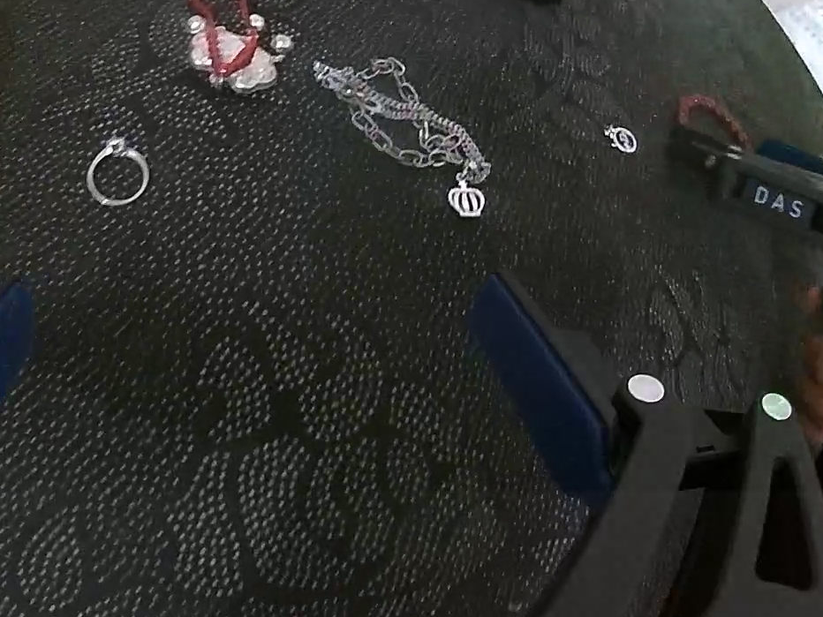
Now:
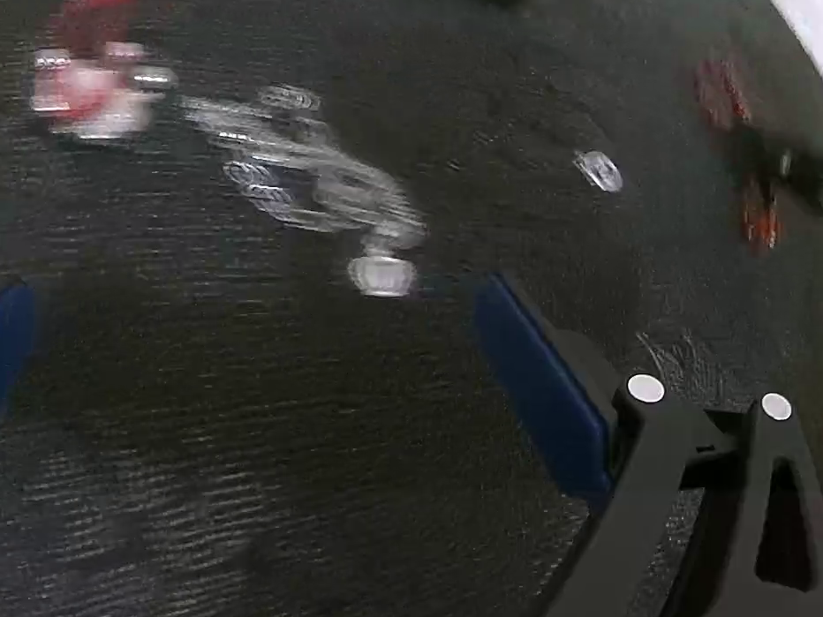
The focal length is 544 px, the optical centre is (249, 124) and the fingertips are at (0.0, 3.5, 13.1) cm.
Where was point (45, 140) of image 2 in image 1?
[194, 89]
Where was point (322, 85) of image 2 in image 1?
[412, 58]
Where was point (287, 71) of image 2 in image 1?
[384, 46]
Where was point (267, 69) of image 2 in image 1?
[369, 43]
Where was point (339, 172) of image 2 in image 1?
[434, 125]
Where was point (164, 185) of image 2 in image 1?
[299, 128]
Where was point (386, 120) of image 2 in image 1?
[463, 89]
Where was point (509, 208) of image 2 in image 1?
[557, 163]
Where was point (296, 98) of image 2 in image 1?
[395, 67]
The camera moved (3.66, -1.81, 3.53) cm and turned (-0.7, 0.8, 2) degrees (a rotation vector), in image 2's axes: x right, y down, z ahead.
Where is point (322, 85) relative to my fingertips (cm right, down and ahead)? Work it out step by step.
Same point in image 1: (412, 58)
Lens distortion: small
Without the rotation = (412, 58) rotated by (0.7, -0.8, -2) degrees = (402, 46)
Parallax in x = 402 - 322 = 80 px
Pixels from centre = 402 - 249 = 153 px
Depth = (focal length × move right - pixels from centre × move ahead) / parallax = (544 × 3.66 - 153 × 3.53) / 80 = (1991.04 - 540.09) / 80 = 1450.95 / 80 = 18.1 cm
Right of the camera = (x - centre x) × depth / focal length = (322 - 249) × 18.1 / 544 = 2.4 cm
Down from the camera = (y - centre y) × depth / focal length = (85 - 124) × 18.1 / 544 = -1.3 cm
From the fingertips = (right, down, depth) - fingertips = (2.4, -1.3, 18.1) - (0.0, 3.5, 13.1) = (2.4, -4.8, 5.0) cm
If I closed now, would that point be between the fingertips? no
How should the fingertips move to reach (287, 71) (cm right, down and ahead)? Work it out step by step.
Same point in image 1: (384, 46)
Lens distortion: small
Without the rotation = (384, 46) rotated by (0.7, -0.8, -2) degrees = (373, 35)
Parallax in x = 373 - 287 = 86 px
Pixels from centre = 373 - 249 = 124 px
Depth = (focal length × move right - pixels from centre × move ahead) / parallax = (544 × 3.66 - 124 × 3.53) / 86 = (1991.04 - 437.72) / 86 = 1553.32 / 86 = 18.1 cm
Right of the camera = (x - centre x) × depth / focal length = (287 - 249) × 18.1 / 544 = 1.3 cm
Down from the camera = (y - centre y) × depth / focal length = (71 - 124) × 18.1 / 544 = -1.8 cm
From the fingertips = (right, down, depth) - fingertips = (1.3, -1.8, 18.1) - (0.0, 3.5, 13.1) = (1.3, -5.3, 5.0) cm
If I closed now, would that point be between the fingertips? no
